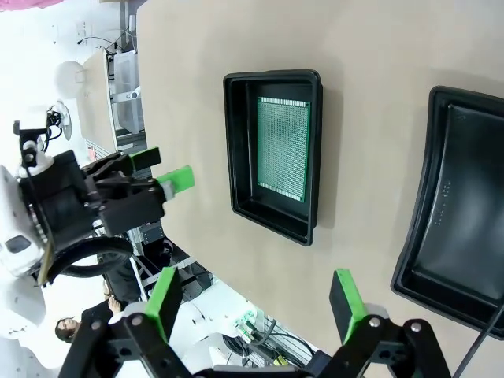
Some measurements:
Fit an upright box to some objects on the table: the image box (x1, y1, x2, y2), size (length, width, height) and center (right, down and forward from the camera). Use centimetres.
black plastic tray: [224, 70, 323, 246], [18.8, 13.7, 2.9], [2.7, -4.3, 32.9] cm

